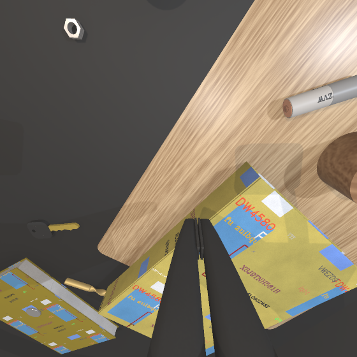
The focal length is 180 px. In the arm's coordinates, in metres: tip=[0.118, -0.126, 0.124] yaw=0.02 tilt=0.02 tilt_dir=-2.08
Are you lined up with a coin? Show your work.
Coin: at (33, 311)
Going straight down, the gripper lands at: (194, 188)
Gap right in the image: about -0.214 m
Gap up in the image: about -0.187 m
Image right, in the arm's axes = (cos(yaw), sin(yaw)) = (cos(0.02), sin(0.02)) = (1.000, 0.020)
Image up, in the arm's axes = (-sin(yaw), cos(yaw)) = (-0.020, 1.000)
Move = gap right * image right + gap up * image up = -0.214 * (1.000, 0.020) + (-0.187) * (-0.020, 1.000) = (-0.210, -0.191) m
New position = tip + move = (0.118, -0.126) + (-0.210, -0.191) = (-0.092, -0.317) m
Distance to move = sqrt((-0.210)^2 + (-0.191)^2) = 0.284 m
Lined up (within 0.02 m)? 0.284 >= 0.02, so no
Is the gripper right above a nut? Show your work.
Nut: at (69, 28)
Going straight down, the gripper lands at: (194, 188)
Gap right in the image: about -0.086 m
Gap up in the image: about 0.121 m
Image right, in the arm's axes = (cos(yaw), sin(yaw)) = (cos(0.02), sin(0.02)) = (1.000, 0.020)
Image up, in the arm's axes = (-sin(yaw), cos(yaw)) = (-0.020, 1.000)
Move = gap right * image right + gap up * image up = -0.086 * (1.000, 0.020) + 0.121 * (-0.020, 1.000) = (-0.088, 0.119) m
New position = tip + move = (0.118, -0.126) + (-0.088, 0.119) = (0.030, -0.007) m
Distance to move = sqrt((-0.088)^2 + 0.119^2) = 0.148 m
Lined up (within 0.02 m)? 0.148 >= 0.02, so no
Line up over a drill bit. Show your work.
Drill bit: at (83, 286)
Going straight down, the gripper lands at: (194, 188)
Gap right in the image: about -0.139 m
Gap up in the image: about -0.145 m
Image right, in the arm's axes = (cos(yaw), sin(yaw)) = (cos(0.02), sin(0.02)) = (1.000, 0.020)
Image up, in the arm's axes = (-sin(yaw), cos(yaw)) = (-0.020, 1.000)
Move = gap right * image right + gap up * image up = -0.139 * (1.000, 0.020) + (-0.145) * (-0.020, 1.000) = (-0.136, -0.148) m
New position = tip + move = (0.118, -0.126) + (-0.136, -0.148) = (-0.018, -0.274) m
Distance to move = sqrt((-0.136)^2 + (-0.148)^2) = 0.201 m
Lined up already (within 0.02 m)? 0.201 >= 0.02, so no
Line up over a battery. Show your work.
Battery: at (321, 97)
Going straight down, the gripper lands at: (194, 188)
Gap right in the image: about 0.082 m
Gap up in the image: about 0.079 m
Image right, in the arm's axes = (cos(yaw), sin(yaw)) = (cos(0.02), sin(0.02)) = (1.000, 0.020)
Image up, in the arm's axes = (-sin(yaw), cos(yaw)) = (-0.020, 1.000)
Move = gap right * image right + gap up * image up = 0.082 * (1.000, 0.020) + 0.079 * (-0.020, 1.000) = (0.080, 0.081) m
New position = tip + move = (0.118, -0.126) + (0.080, 0.081) = (0.198, -0.045) m
Distance to move = sqrt(0.080^2 + 0.081^2) = 0.114 m
Lined up already (within 0.02 m)? 0.114 >= 0.02, so no
